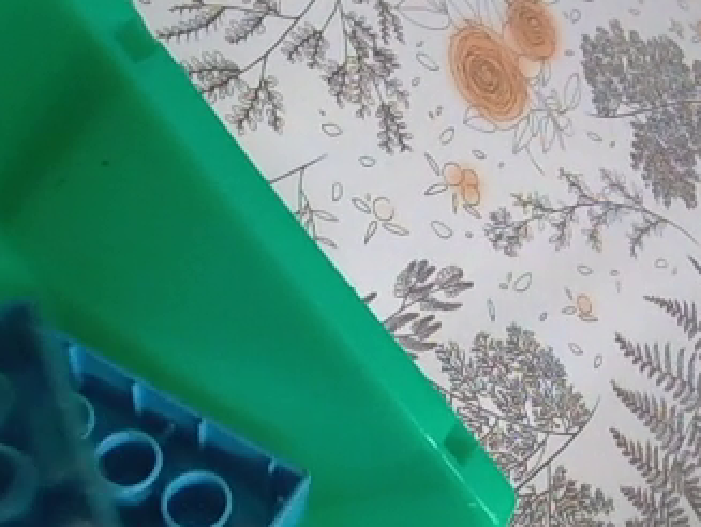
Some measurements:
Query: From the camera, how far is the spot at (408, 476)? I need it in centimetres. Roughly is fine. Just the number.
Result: 15
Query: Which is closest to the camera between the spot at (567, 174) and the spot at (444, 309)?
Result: spot at (444, 309)
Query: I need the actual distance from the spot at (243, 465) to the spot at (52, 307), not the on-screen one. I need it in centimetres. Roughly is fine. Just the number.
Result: 6
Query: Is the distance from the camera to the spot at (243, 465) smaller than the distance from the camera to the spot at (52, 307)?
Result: Yes
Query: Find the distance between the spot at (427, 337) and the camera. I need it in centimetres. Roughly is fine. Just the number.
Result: 26
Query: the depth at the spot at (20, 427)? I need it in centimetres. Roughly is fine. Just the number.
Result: 15
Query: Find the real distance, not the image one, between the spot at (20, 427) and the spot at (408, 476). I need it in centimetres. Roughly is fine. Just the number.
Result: 7
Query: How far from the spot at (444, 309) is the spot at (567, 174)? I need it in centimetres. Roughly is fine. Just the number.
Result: 9
